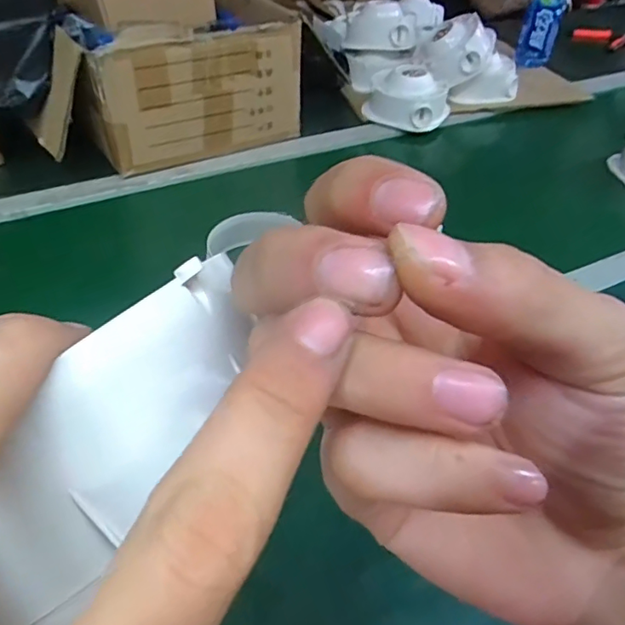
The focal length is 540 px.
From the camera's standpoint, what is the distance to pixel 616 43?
1207 millimetres

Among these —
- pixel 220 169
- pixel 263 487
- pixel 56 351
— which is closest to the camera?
pixel 263 487

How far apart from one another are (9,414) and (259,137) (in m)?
0.775

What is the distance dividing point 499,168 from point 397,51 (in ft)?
0.899

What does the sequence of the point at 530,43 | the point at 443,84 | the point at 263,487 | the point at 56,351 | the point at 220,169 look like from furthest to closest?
the point at 530,43 > the point at 443,84 > the point at 220,169 > the point at 56,351 > the point at 263,487

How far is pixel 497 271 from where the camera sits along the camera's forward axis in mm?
97

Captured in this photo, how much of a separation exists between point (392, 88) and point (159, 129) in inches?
15.18

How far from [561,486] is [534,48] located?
1.166m

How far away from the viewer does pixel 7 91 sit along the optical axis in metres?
0.658

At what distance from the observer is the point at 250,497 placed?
78 millimetres

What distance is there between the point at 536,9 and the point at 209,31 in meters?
0.689

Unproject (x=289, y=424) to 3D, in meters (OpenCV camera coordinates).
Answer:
(-0.004, 0.018, 0.085)

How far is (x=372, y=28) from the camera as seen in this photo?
37.64 inches

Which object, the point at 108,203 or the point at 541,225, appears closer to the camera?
the point at 108,203

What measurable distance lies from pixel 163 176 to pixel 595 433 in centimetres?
72.4

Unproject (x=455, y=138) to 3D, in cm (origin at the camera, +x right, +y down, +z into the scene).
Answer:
(24.5, -29.8, 92.8)

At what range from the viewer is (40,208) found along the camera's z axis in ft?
2.294

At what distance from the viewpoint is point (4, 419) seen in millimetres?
86

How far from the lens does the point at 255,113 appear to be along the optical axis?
0.785 meters

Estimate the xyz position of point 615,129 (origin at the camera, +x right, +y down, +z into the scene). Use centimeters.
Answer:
(89.1, -53.7, 159.7)

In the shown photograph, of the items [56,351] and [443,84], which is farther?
[443,84]

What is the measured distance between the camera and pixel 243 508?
0.077 meters

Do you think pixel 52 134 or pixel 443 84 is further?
pixel 443 84
